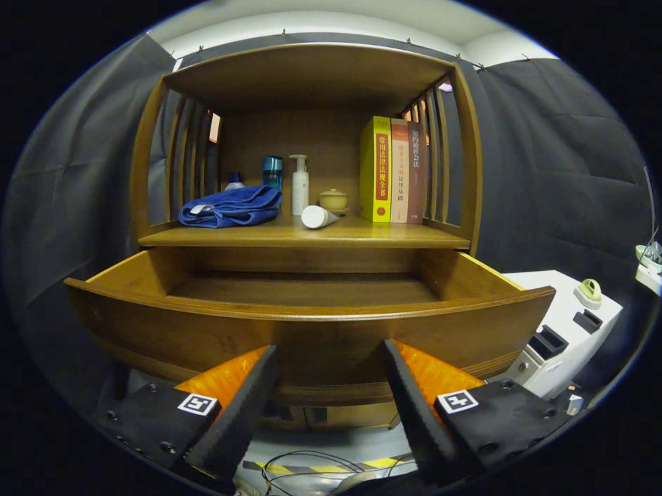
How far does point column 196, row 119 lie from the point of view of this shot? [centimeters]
40
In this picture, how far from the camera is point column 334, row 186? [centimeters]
61
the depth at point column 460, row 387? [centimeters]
7
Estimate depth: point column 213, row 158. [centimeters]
53
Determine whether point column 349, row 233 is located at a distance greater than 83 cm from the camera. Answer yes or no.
No
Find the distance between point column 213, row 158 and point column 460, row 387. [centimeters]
70
